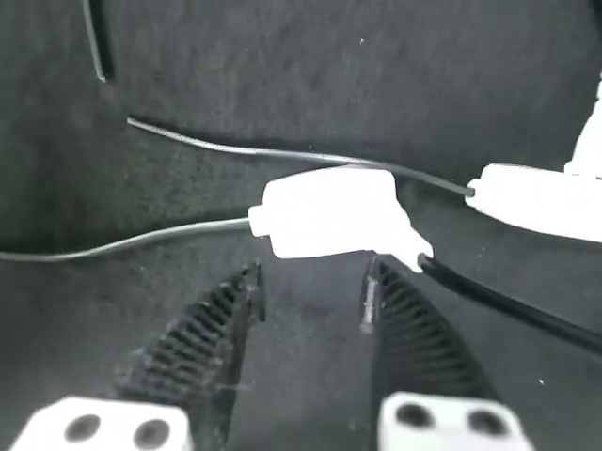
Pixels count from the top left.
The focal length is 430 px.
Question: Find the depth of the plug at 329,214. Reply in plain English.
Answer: Looks like 153 millimeters.

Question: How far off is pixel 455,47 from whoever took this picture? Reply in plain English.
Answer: Approximately 155 millimeters.

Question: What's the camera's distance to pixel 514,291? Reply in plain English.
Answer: It's 190 millimeters away.

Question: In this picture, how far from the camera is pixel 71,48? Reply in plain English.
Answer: About 159 millimeters from the camera.

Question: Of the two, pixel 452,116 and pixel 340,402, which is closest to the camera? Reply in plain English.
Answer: The closer one is pixel 452,116.

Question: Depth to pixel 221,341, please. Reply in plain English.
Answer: Looks like 99 millimeters.

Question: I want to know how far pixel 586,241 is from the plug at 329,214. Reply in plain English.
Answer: Around 114 millimeters, point to point.

